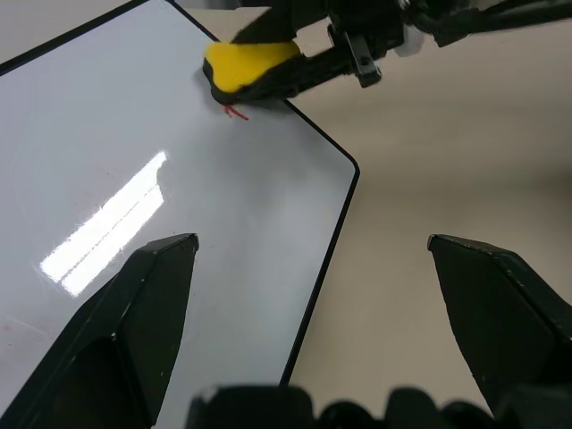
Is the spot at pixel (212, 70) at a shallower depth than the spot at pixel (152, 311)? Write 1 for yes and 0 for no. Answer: 0
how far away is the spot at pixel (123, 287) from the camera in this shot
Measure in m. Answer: 0.067
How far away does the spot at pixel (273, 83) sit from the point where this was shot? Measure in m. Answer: 0.194
